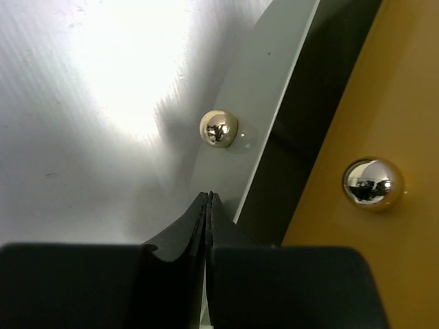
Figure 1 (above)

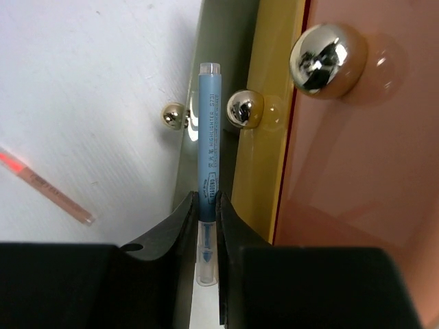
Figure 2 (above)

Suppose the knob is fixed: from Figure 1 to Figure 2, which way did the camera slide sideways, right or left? Left
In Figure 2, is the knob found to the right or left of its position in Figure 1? Right
